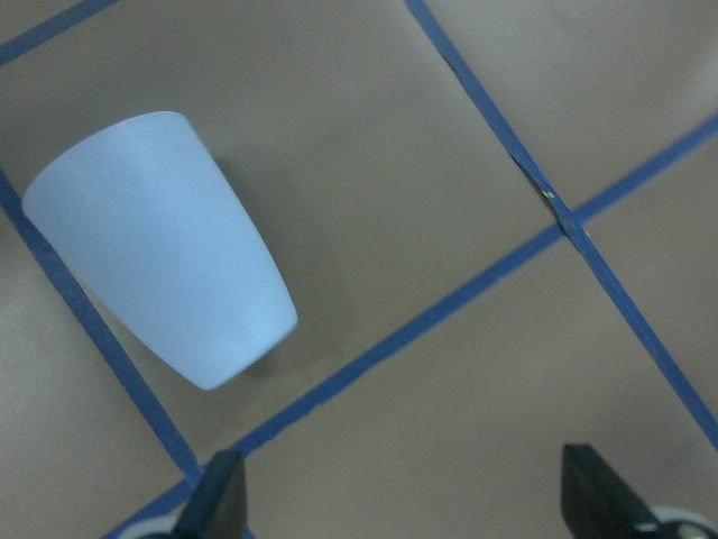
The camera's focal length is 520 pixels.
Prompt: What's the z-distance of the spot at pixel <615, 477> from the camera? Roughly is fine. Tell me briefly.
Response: About 123 millimeters from the camera.

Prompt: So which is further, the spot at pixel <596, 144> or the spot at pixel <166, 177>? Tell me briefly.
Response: The spot at pixel <596, 144>, I'd say.

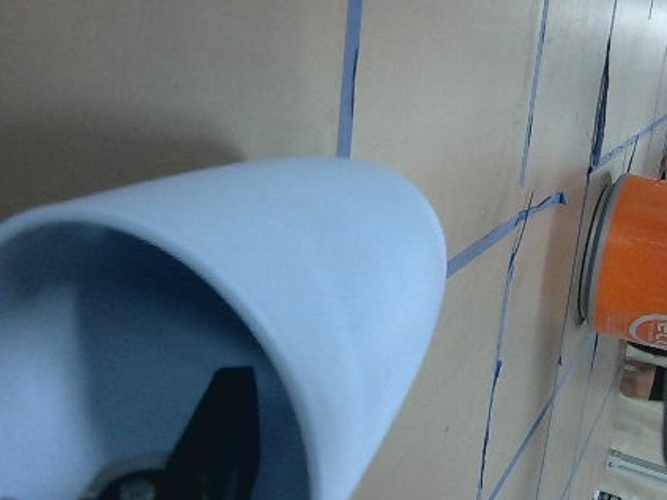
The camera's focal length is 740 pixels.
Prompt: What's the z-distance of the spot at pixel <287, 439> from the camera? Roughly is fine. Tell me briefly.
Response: About 148 millimeters from the camera.

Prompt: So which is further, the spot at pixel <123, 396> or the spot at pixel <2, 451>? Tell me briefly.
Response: The spot at pixel <123, 396>, I'd say.

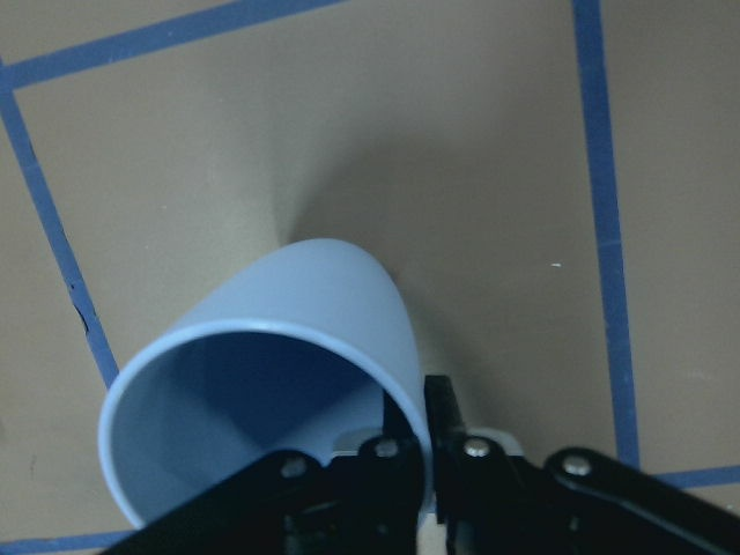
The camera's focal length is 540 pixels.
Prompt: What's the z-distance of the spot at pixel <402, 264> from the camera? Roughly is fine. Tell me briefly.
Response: About 234 millimeters from the camera.

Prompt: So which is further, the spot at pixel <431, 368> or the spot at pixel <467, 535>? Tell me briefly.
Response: The spot at pixel <431, 368>, I'd say.

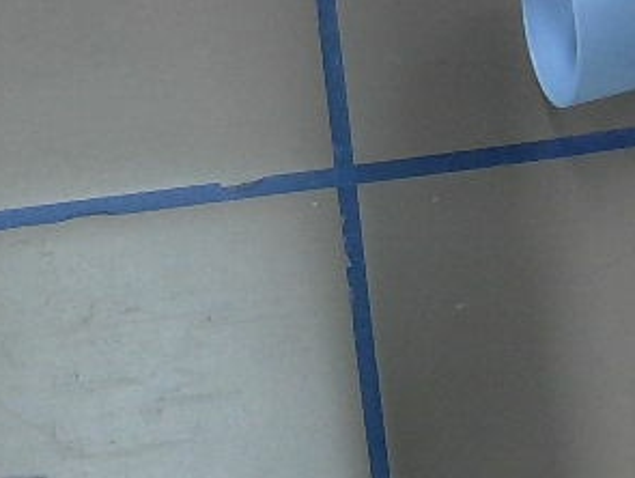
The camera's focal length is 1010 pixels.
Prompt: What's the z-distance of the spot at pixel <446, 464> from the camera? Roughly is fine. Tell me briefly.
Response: About 523 millimeters from the camera.

